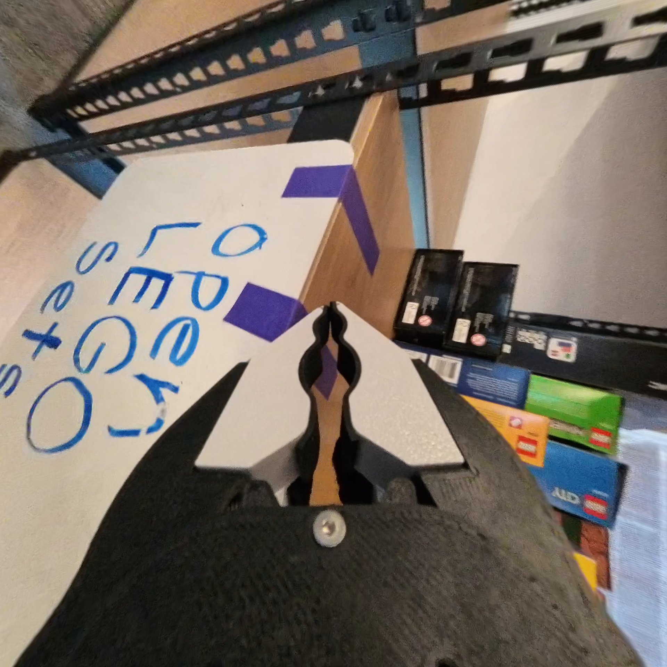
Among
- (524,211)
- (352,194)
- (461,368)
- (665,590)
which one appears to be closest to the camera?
(352,194)

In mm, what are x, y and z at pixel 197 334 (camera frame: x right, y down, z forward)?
(-74, 0, 152)

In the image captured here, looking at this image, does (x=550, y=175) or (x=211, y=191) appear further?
(x=550, y=175)

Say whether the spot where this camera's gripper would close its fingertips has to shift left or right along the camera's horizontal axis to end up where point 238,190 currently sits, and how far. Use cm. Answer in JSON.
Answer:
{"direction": "left", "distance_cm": 6.3}

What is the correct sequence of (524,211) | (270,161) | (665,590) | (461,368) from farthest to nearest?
(524,211) > (665,590) > (461,368) > (270,161)

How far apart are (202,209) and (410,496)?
0.688ft

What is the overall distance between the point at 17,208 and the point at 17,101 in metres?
0.21

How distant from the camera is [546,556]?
0.05 meters

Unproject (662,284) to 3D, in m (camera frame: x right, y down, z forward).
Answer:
(0.698, -0.104, 0.593)

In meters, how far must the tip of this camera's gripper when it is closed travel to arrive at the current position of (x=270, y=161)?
0.12

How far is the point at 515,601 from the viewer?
42mm

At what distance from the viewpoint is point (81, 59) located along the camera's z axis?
1.624 ft

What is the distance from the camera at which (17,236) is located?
0.44 m

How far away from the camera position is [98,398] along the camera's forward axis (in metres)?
0.16

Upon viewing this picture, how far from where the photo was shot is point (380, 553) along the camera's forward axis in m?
0.05

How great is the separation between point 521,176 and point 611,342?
0.67 m

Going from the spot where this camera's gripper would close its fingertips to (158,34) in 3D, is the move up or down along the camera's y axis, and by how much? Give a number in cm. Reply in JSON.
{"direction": "up", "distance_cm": 58.6}

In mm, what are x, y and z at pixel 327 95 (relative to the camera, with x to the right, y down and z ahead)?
(-4, -174, 204)

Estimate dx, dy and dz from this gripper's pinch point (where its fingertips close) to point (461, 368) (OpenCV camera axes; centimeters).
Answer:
(13.9, 5.1, 14.8)

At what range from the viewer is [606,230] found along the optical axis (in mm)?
675

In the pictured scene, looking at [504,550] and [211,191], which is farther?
[211,191]

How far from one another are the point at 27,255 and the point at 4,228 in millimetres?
43

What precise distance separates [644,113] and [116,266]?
4.116 ft

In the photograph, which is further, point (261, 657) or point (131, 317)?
point (131, 317)

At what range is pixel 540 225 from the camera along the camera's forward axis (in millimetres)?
739

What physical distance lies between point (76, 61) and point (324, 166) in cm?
69.7

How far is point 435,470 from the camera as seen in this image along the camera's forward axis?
64mm
